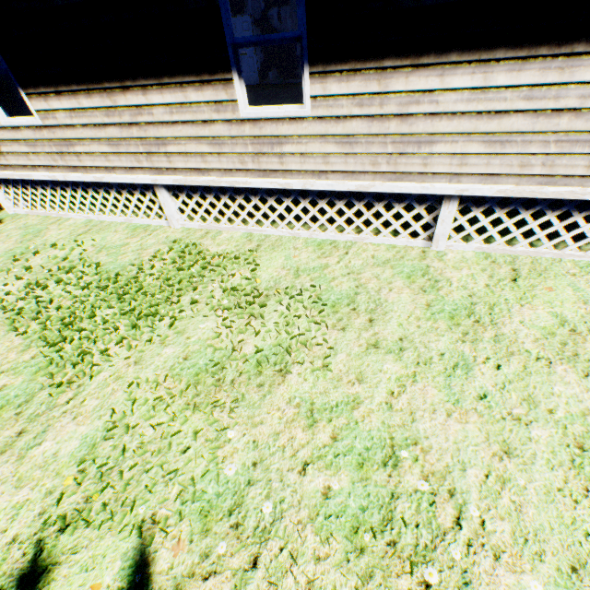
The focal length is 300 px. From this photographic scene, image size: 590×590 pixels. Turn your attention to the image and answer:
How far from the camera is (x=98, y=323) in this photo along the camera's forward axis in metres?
4.25

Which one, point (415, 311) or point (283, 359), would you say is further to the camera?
point (415, 311)

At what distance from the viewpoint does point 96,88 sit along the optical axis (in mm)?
4582

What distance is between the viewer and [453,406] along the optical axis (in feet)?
9.55

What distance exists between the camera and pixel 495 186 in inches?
152

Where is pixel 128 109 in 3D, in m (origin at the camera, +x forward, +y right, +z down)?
(4.66, -2.63, -2.94)

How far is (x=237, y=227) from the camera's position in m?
5.72

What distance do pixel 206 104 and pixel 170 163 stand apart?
4.29 ft

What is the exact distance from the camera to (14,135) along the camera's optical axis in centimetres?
570

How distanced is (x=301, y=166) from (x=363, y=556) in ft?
14.8

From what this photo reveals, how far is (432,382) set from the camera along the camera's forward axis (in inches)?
123

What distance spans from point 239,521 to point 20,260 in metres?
6.44

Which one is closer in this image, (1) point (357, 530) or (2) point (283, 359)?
(1) point (357, 530)

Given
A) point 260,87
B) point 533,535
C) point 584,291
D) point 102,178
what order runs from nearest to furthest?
point 533,535, point 584,291, point 102,178, point 260,87

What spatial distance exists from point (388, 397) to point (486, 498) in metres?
1.05

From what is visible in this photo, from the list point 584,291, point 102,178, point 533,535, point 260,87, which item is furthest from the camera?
point 260,87

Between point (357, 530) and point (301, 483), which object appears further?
point (301, 483)

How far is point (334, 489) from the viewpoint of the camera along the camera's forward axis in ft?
8.17

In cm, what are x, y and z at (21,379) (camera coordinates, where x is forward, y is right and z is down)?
(364, -338, 104)

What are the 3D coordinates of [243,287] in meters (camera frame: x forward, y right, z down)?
(4.54, -0.79, -0.12)

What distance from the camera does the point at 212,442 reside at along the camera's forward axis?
2867mm

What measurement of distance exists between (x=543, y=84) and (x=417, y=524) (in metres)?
4.42

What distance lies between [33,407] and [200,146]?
164 inches
